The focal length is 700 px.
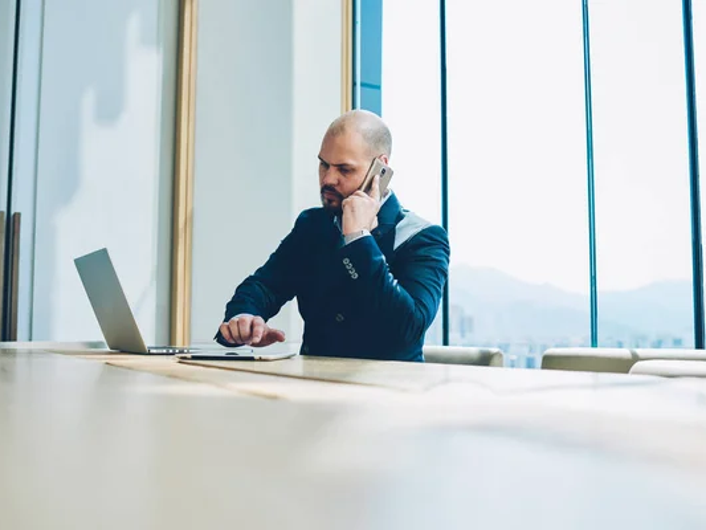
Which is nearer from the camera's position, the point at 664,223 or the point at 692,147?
the point at 692,147

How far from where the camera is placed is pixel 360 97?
4.96 m

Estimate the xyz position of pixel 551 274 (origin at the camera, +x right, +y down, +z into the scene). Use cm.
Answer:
(138, 7, 480)

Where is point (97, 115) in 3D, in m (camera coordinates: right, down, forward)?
(-1.42, -0.83, 3.90)

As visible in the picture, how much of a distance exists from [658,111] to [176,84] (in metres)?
3.15

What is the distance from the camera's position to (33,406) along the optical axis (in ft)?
1.54

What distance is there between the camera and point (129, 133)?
4050 mm

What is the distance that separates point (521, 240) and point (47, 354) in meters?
3.98

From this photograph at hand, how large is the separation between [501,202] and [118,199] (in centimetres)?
256

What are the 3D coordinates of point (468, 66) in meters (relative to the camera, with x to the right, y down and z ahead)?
(0.81, -1.39, 4.87)

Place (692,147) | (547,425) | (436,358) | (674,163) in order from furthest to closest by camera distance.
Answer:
(674,163) > (692,147) > (436,358) > (547,425)

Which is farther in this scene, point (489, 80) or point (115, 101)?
point (489, 80)

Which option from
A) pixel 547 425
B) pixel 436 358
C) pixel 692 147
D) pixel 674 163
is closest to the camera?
pixel 547 425

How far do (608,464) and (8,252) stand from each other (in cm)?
373

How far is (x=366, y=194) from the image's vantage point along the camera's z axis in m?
2.17

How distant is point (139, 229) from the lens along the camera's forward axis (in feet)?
13.3

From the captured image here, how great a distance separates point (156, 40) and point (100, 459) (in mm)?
4354

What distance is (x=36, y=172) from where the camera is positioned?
11.9ft

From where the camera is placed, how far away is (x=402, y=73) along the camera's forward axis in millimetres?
5037

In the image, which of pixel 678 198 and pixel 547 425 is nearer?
pixel 547 425

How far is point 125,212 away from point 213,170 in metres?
0.64

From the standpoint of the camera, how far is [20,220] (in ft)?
11.6

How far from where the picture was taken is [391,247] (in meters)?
2.13
